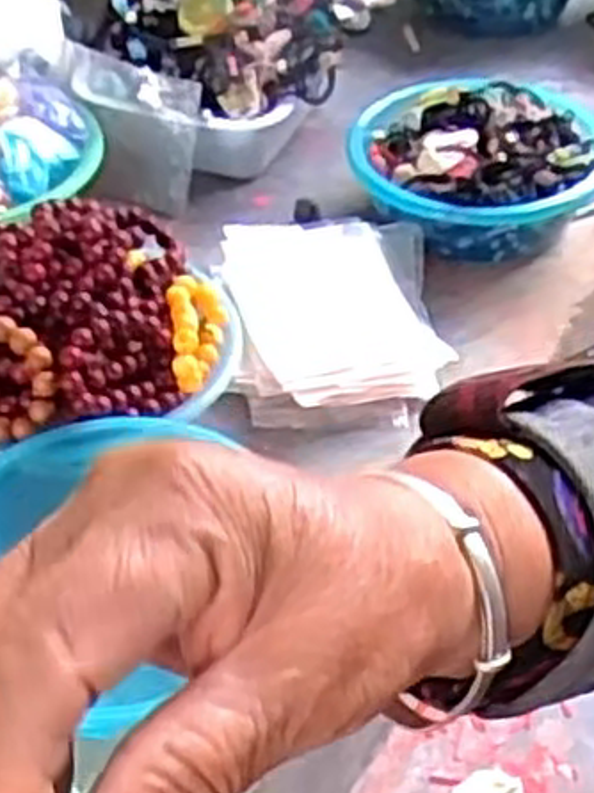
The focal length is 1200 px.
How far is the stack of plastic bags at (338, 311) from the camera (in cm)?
95.3
